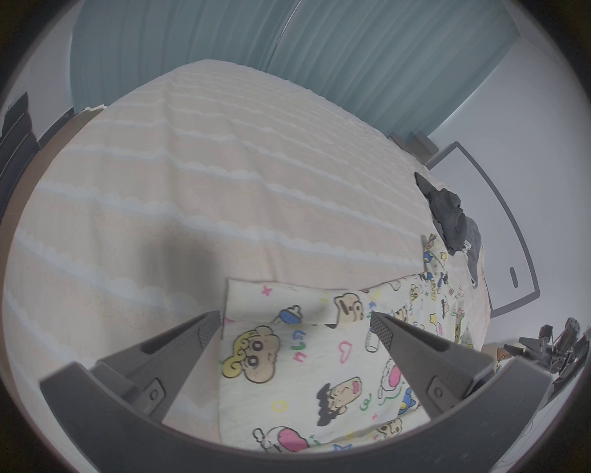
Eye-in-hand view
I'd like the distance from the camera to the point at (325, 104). ~64.0 centimeters.
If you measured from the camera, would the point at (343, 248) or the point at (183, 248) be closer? The point at (183, 248).
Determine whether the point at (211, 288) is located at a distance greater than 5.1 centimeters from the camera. Yes.
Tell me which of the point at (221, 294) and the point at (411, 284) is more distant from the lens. The point at (411, 284).
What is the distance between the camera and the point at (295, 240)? ~17.9 centimeters.
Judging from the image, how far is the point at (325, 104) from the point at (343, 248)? ~79.5 centimeters.
